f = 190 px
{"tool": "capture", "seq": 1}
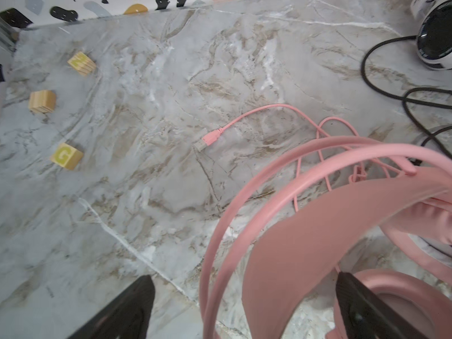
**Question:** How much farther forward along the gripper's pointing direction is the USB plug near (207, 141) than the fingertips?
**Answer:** That'd be 8.6 inches.

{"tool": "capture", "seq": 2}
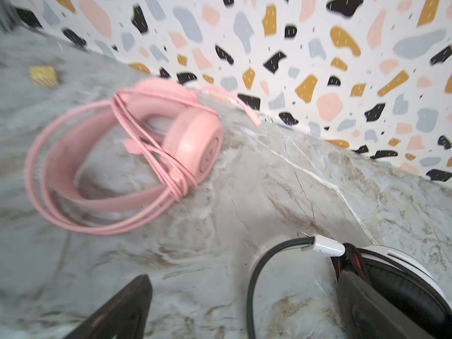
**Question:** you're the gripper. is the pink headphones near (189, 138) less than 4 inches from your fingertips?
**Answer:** No.

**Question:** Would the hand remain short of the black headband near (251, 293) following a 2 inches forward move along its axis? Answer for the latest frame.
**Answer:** Yes.

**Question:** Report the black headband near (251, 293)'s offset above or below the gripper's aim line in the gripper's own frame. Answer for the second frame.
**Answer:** Jog 5.2 inches down.

